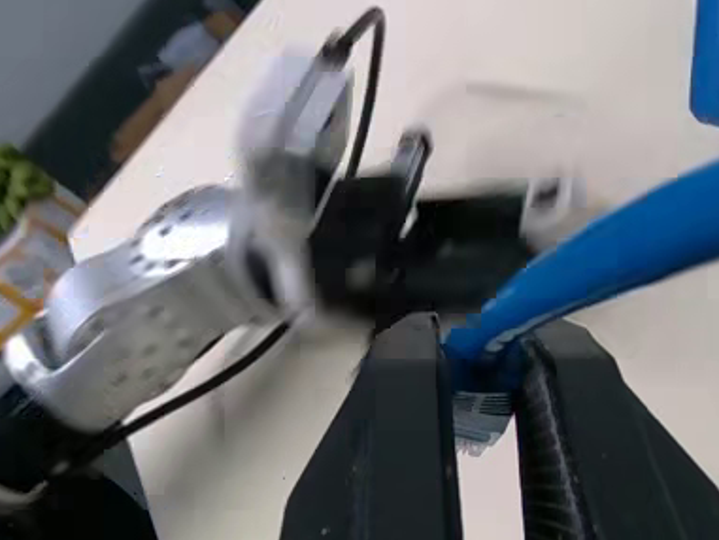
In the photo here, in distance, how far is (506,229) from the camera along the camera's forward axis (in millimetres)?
281

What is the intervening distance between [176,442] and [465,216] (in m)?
0.193

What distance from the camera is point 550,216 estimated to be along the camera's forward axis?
27.7cm

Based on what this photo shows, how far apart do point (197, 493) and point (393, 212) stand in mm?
162

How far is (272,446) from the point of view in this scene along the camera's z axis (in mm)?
328

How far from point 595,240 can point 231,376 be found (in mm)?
334

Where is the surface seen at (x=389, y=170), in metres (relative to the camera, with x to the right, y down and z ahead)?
(0.012, -0.040, 0.299)

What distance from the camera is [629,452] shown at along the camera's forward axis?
0.219 ft

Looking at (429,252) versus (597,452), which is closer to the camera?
(597,452)

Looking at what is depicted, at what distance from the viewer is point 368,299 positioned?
0.295 m

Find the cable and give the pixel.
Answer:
(710, 191)

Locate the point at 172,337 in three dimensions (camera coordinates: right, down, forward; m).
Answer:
(-0.077, 0.028, 0.314)

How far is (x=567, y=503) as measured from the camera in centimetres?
6.4

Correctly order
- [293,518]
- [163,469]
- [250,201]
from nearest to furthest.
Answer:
[293,518], [250,201], [163,469]

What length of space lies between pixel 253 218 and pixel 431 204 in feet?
0.234

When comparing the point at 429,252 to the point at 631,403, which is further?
the point at 429,252

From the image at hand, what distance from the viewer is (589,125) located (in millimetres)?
304

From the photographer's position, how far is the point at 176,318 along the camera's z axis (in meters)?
0.310
